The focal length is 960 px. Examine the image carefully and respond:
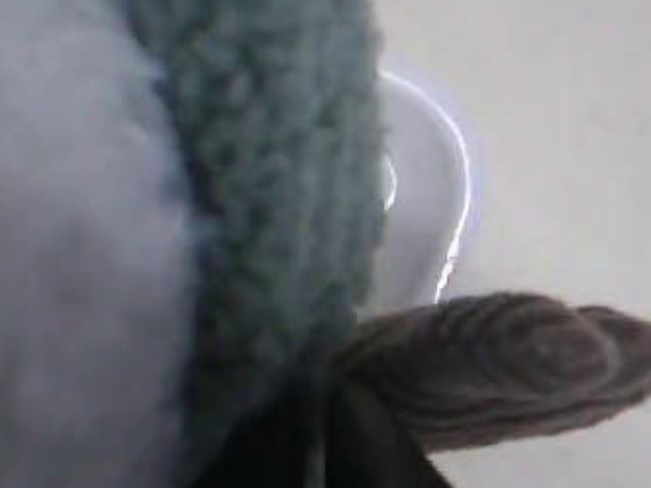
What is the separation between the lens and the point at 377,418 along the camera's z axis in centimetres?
10.6

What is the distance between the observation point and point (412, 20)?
234mm

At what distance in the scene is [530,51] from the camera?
240 millimetres

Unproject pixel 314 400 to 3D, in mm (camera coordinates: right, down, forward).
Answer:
(-1, 20, 121)

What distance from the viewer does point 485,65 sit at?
0.239 metres

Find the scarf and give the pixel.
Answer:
(259, 97)

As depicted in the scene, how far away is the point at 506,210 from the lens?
246 mm

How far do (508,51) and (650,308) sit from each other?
76 millimetres

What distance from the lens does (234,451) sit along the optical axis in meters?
0.097

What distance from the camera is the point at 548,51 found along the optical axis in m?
0.241

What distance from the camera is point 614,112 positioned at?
0.808 feet

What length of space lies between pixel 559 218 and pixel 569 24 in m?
0.048

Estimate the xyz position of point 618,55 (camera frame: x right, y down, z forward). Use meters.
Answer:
(0.072, -0.047, 0.244)
